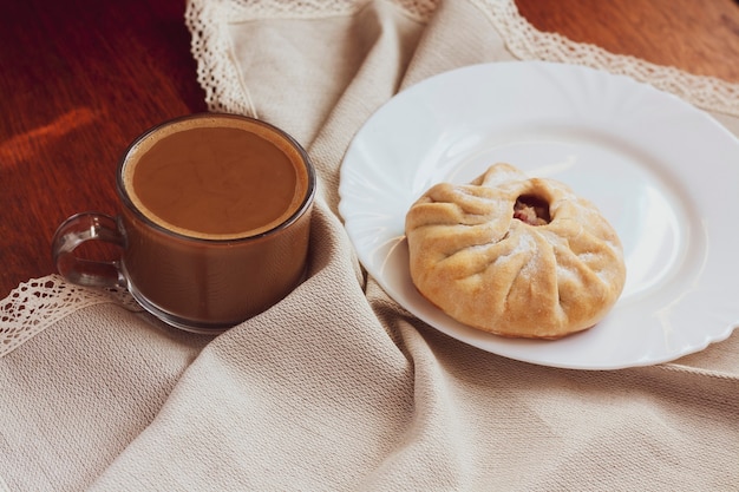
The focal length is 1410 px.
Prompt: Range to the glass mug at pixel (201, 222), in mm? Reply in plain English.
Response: Looking through the camera, the glass mug at pixel (201, 222) is about 579 mm away.

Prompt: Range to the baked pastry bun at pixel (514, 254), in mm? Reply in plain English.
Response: Looking through the camera, the baked pastry bun at pixel (514, 254) is about 613 mm away.

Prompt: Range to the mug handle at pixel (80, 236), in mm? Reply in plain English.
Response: Looking through the camera, the mug handle at pixel (80, 236) is about 585 mm away.

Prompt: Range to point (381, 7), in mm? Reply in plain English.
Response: Looking through the camera, point (381, 7) is about 782 mm away.

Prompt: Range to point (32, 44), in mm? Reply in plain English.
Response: Looking through the camera, point (32, 44) is about 732 mm away.

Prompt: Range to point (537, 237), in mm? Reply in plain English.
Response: Looking through the camera, point (537, 237) is about 618 mm away.

